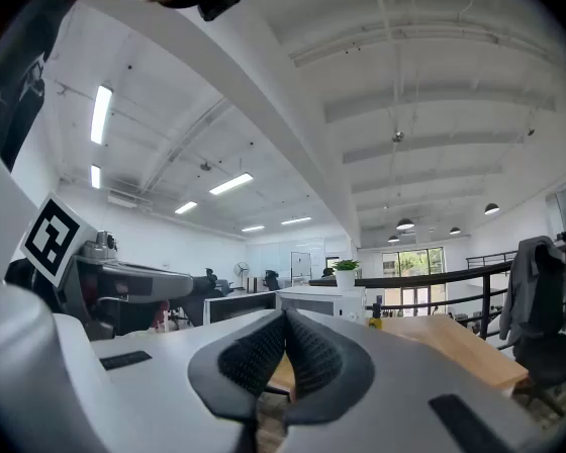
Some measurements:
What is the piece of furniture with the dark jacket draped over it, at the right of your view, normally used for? It is a chair, normally used for sitting on.
Does the spot at pixel (x=178, y=267) or the spot at pixel (x=319, y=299) sit farther from the camera? the spot at pixel (x=178, y=267)
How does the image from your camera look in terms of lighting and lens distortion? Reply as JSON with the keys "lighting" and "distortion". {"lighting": "bright", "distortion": "strong wide-angle curvature"}
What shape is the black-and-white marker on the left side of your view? A square, tilted on its corner
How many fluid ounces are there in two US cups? 16 fluid ounces
